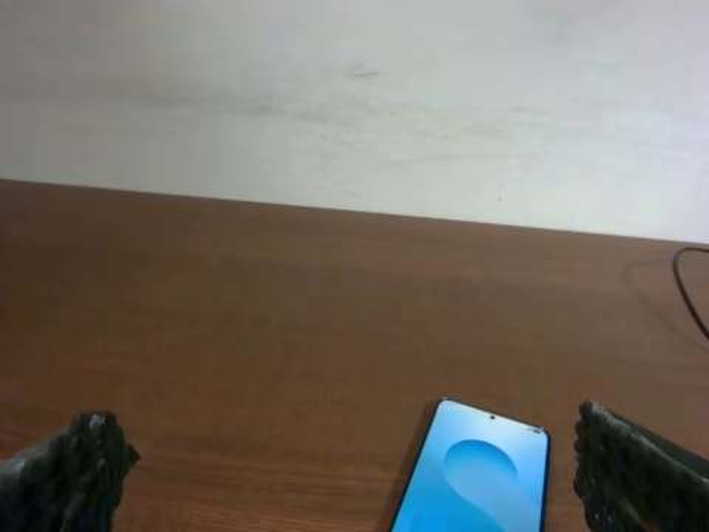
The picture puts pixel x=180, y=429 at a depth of 0.304 meters.
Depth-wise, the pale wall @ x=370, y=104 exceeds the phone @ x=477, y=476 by 0.282 meters.
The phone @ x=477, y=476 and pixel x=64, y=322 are 0.338 meters apart.
